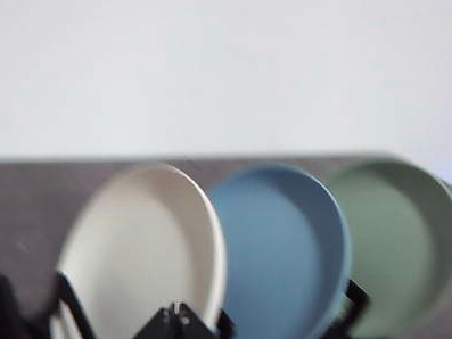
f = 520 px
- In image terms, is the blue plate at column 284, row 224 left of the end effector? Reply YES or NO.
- NO
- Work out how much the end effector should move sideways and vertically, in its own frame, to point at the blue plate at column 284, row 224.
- right by 4.1 in, down by 4.2 in
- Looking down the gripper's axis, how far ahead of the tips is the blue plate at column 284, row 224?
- 13.4 in
